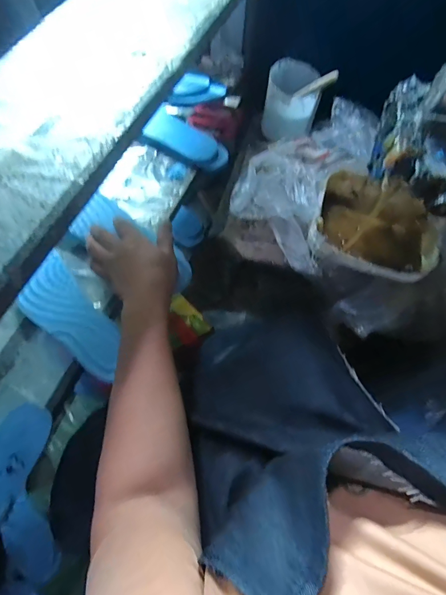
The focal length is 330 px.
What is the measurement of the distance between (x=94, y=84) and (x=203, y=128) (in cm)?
23.1

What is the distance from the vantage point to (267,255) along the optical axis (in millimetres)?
508

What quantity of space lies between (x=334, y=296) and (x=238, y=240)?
17.1cm

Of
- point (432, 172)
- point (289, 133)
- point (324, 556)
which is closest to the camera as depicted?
point (324, 556)

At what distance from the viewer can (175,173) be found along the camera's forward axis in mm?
584

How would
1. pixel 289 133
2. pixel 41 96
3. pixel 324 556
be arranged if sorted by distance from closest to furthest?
pixel 324 556 → pixel 41 96 → pixel 289 133

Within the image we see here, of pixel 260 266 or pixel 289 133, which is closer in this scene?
pixel 260 266

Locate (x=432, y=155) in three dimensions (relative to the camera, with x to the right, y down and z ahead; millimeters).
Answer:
(202, -137, 318)

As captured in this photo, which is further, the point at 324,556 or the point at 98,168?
the point at 98,168

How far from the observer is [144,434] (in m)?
0.337

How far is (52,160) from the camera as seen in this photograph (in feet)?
1.099

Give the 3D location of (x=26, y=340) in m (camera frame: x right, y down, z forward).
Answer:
(-0.271, 0.059, 0.456)

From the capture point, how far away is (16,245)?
11.49 inches

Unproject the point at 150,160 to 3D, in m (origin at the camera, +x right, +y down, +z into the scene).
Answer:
(-0.129, -0.243, 0.588)

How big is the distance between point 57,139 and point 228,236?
0.848ft

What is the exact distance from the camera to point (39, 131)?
1.177 ft

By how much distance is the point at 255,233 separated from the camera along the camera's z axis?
1.689 ft

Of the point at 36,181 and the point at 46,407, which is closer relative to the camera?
the point at 36,181

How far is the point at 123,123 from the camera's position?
357mm

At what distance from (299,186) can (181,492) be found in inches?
16.18

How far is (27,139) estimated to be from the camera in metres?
0.356

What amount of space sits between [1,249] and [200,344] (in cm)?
33.5

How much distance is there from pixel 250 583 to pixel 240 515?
0.185 ft
